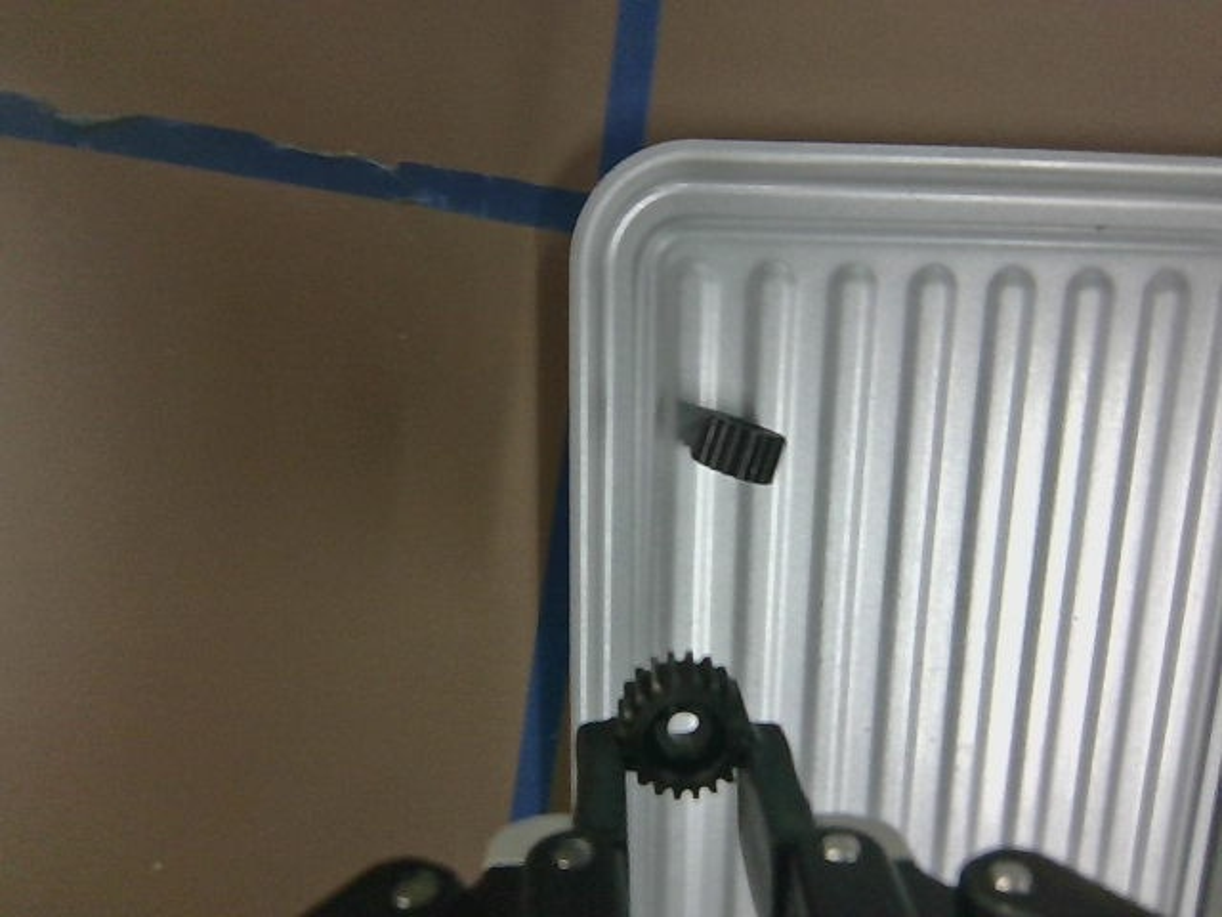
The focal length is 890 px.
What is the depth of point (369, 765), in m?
0.242
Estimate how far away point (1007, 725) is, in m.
0.247
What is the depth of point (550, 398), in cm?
22.4
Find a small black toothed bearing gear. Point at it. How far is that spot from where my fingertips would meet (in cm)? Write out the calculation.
Where the fingertips would meet: at (680, 778), depth: about 16.0 cm
Small black toothed bearing gear: at (680, 726), depth: about 15.2 cm
Forward = object depth - fingertip depth = 15.2 - 16.0 = -0.8 cm
Right of the fingertips: about -0.1 cm
Down from the fingertips: about -1.2 cm
Total distance = sqrt(forward^2 + right^2 + down^2) = sqrt((-0.8)^2 + (-0.1)^2 + (-1.2)^2) = 1.4 cm
